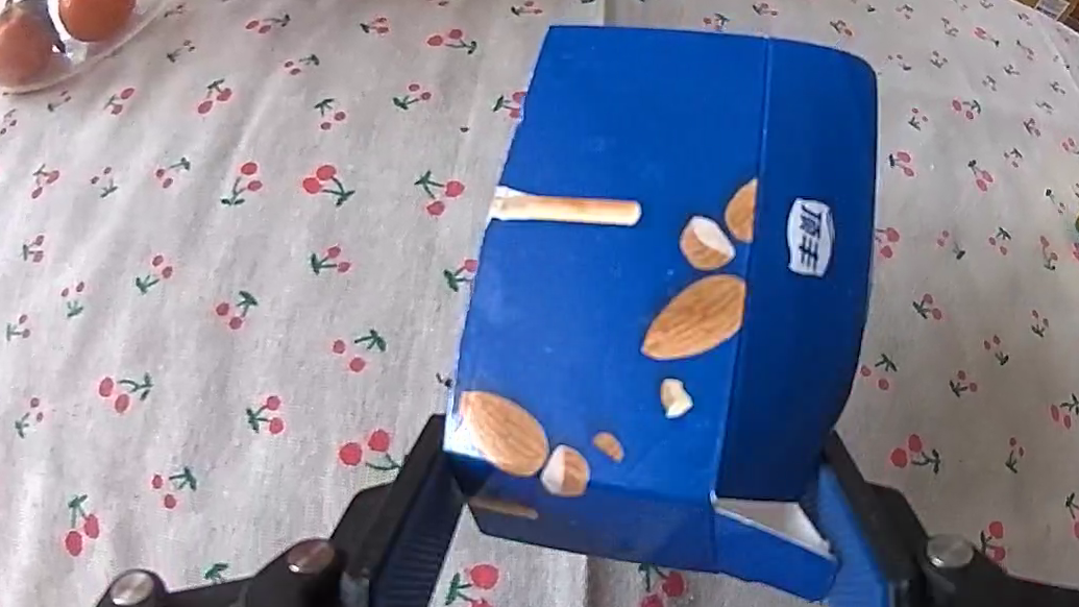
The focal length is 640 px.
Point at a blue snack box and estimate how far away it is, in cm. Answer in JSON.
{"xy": [664, 290], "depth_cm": 10.3}
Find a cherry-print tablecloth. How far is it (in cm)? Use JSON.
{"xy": [185, 259], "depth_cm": 15.9}
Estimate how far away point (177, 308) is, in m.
0.152
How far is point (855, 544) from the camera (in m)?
0.079
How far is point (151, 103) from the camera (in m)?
0.184
